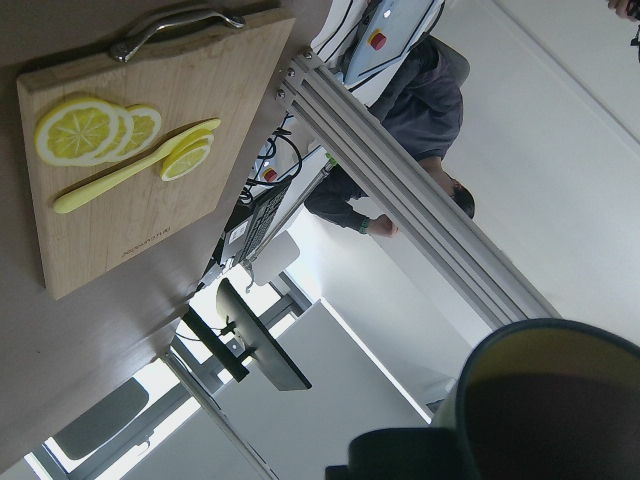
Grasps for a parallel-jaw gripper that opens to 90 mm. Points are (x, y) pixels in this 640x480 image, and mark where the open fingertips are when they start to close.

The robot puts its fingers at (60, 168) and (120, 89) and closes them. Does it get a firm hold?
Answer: Yes

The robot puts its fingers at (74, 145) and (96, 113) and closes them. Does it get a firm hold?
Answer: No

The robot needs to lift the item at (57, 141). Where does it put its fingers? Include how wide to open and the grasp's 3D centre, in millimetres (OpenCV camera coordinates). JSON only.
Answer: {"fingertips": [[55, 170], [117, 86]], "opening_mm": 80, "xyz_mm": [-164, -79, 323]}

